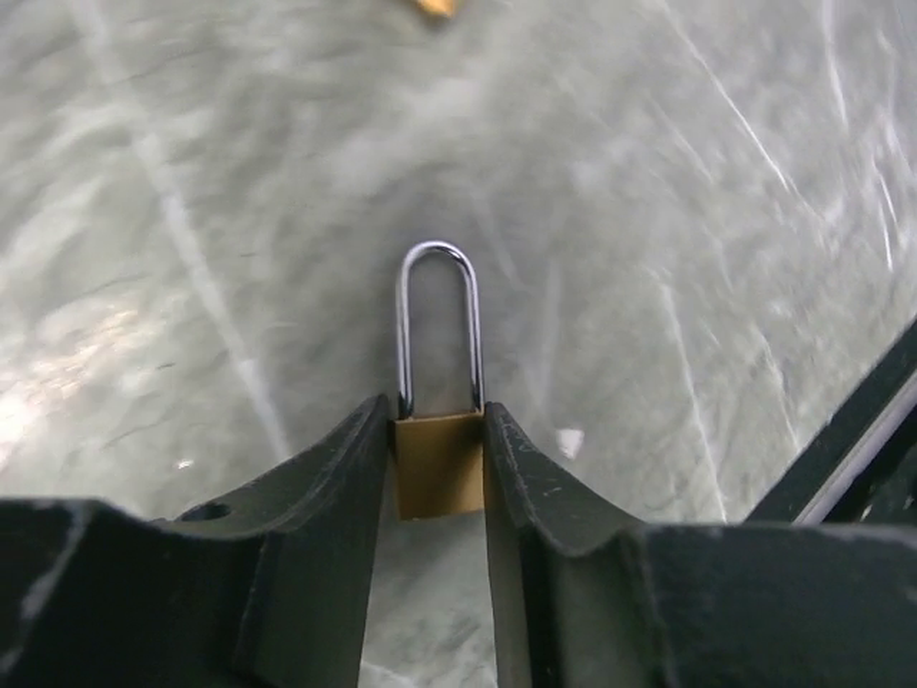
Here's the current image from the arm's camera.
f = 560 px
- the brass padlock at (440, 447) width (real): 2.4 cm.
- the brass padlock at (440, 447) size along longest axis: 7.5 cm.
